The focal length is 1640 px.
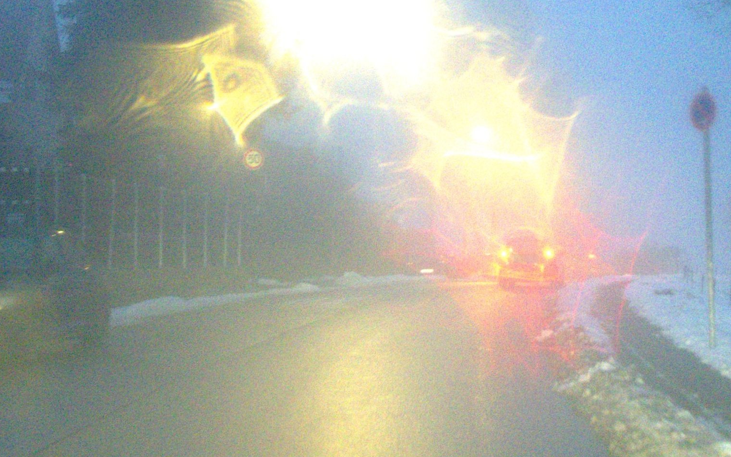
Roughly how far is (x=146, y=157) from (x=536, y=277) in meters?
11.7

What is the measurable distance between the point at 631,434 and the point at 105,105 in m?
33.8

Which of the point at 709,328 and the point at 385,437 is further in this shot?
the point at 709,328

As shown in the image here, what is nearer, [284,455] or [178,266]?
[284,455]

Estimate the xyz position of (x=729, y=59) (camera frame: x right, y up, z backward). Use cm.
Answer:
(372, 172, -1693)

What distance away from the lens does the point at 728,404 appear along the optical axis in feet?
41.2

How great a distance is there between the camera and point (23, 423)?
1225cm

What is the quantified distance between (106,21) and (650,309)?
20.4m

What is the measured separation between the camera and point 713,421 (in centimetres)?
1135

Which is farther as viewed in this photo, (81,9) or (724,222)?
(81,9)

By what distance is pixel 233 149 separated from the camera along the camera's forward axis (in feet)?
149

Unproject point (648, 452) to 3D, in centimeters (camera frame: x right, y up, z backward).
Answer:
(171, -135, -999)

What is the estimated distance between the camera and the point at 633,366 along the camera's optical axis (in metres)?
15.2

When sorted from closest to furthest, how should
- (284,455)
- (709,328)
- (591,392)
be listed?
(284,455) → (591,392) → (709,328)

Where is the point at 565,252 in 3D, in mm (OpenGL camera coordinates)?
(5677, -668, -46896)

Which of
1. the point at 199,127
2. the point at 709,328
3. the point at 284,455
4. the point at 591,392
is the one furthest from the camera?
the point at 199,127

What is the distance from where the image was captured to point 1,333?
16.1 meters

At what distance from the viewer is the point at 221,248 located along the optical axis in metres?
41.2

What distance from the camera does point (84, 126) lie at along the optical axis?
4286 cm

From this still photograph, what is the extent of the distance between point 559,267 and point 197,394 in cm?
3310

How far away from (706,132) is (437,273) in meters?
51.7

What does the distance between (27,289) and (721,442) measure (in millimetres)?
8644

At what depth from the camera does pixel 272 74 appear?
43.8m
